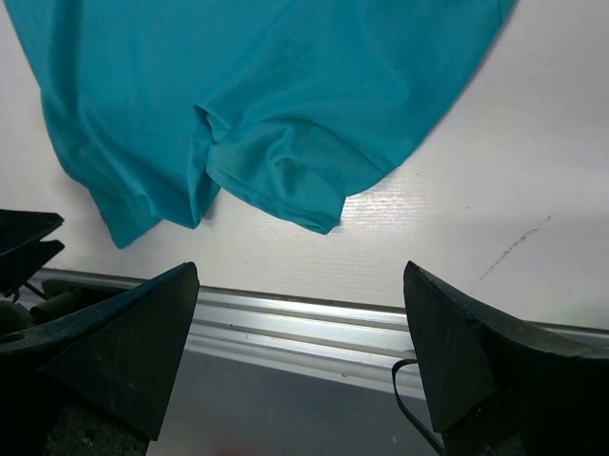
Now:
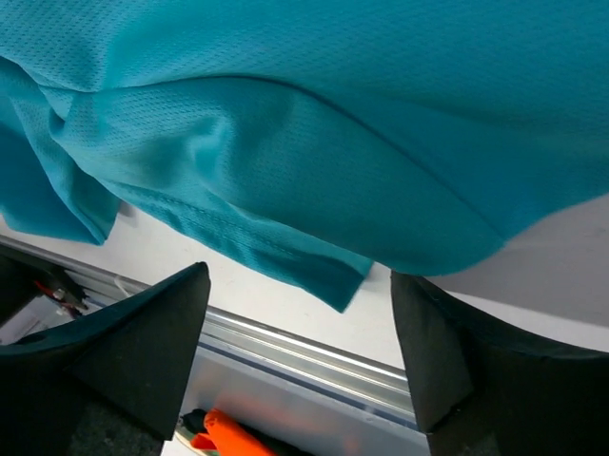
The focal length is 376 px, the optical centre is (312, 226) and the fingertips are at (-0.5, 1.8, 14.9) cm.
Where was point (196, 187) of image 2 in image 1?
[262, 179]
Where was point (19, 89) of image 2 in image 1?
[199, 132]
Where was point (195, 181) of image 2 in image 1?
[262, 176]
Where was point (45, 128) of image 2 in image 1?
[201, 151]
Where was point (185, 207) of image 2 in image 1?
[253, 192]
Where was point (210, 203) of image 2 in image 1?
[266, 189]
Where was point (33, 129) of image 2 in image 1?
[195, 152]
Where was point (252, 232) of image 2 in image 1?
[284, 203]
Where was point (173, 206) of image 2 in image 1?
[248, 191]
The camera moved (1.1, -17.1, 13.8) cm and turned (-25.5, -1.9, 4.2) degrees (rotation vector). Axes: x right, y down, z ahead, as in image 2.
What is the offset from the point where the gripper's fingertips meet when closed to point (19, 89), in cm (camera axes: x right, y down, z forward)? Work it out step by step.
In image 1: (199, 132)
Lens distortion: small
Without the rotation = (199, 132) rotated by (25.5, 1.9, -4.2) degrees = (171, -70)
Disparity in y = -70 - 89 = -159 px
Pixels from centre = -70 - 226 = -296 px
Depth = (focal length × move down - pixels from centre × move ahead) / disparity = (376 × (-17.1) - (-296) × 13.8) / (-159) = (-6429.6 - (-4084.8)) / (-159) = -2344.8 / (-159) = 14.7 cm
Right of the camera ≈ -11.6 cm
Down from the camera ≈ -5.5 cm
From the fingertips = (right, down, depth) - fingertips = (-11.6, -5.5, 14.7) - (-0.5, 1.8, 14.9) = (-11.1, -7.3, -0.2) cm
Between the fingers? no
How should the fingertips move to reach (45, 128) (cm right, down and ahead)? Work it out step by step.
In image 1: (201, 151)
Lens distortion: small
Without the rotation = (201, 151) rotated by (25.5, 1.9, -4.2) degrees = (179, -42)
Disparity in y = -42 - 128 = -170 px
Pixels from centre = -42 - 226 = -268 px
Depth = (focal length × move down - pixels from centre × move ahead) / disparity = (376 × (-17.1) - (-268) × 13.8) / (-170) = (-6429.6 - (-3698.4)) / (-170) = -2731.2 / (-170) = 16.1 cm
Right of the camera ≈ -11.6 cm
Down from the camera ≈ -4.2 cm
From the fingertips = (right, down, depth) - fingertips = (-11.6, -4.2, 16.1) - (-0.5, 1.8, 14.9) = (-11.1, -6.0, 1.2) cm
Between the fingers? no
